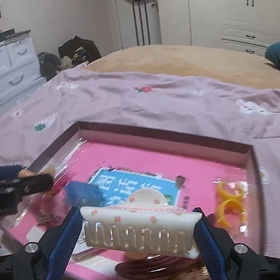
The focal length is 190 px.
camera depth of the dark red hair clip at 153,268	14 centimetres.
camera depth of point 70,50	193 centimetres.
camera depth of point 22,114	45 centimetres.
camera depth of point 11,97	115 centimetres.
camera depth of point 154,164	28 centimetres.
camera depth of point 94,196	20 centimetres.
